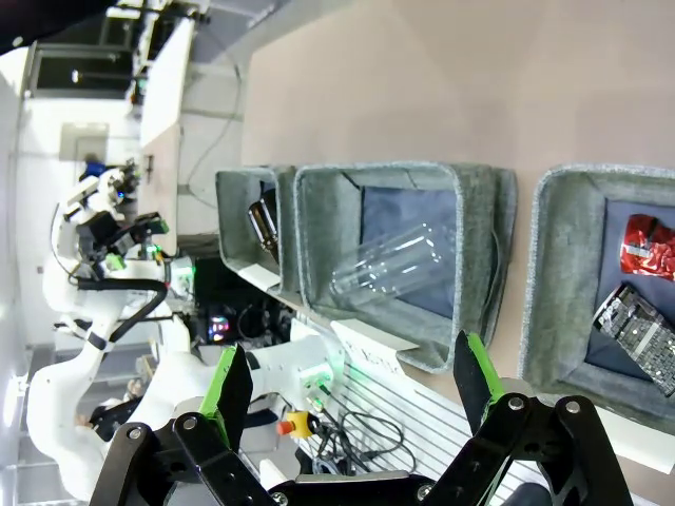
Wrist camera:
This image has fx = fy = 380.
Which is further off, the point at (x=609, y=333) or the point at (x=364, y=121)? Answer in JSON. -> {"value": "point at (x=364, y=121)"}
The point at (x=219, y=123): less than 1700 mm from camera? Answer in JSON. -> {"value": false}
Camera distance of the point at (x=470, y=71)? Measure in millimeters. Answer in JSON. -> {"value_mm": 423}
